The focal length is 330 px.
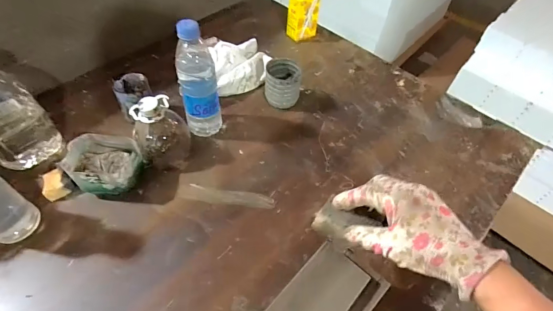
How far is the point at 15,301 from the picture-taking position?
0.435m

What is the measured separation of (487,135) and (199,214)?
1.899 ft

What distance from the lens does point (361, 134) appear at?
63.5cm

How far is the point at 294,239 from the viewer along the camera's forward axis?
19.63 inches

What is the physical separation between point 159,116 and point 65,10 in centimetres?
32.7

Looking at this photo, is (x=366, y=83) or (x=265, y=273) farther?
(x=366, y=83)

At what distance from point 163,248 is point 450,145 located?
0.550 m

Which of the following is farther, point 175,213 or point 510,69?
point 510,69

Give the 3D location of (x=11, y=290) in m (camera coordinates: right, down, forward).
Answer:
(-0.362, 0.184, 0.445)

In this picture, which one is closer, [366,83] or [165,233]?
[165,233]

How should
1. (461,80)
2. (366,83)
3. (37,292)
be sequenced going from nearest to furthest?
1. (37,292)
2. (366,83)
3. (461,80)

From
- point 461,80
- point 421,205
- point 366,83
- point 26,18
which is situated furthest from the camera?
point 461,80

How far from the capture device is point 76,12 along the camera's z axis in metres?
0.638

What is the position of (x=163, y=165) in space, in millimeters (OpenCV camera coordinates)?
(-194, 16, 562)

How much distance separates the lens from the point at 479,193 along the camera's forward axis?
0.576 metres

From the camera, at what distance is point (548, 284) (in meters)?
1.239

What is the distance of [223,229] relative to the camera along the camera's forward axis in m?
0.508

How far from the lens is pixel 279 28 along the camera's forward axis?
2.704ft

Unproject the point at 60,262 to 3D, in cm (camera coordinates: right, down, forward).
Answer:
(-30.9, 15.3, 46.6)

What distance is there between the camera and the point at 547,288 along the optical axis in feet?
4.064

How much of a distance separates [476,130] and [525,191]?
2.903 ft

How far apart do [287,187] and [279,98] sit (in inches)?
7.38

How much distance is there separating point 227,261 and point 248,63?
1.315 ft
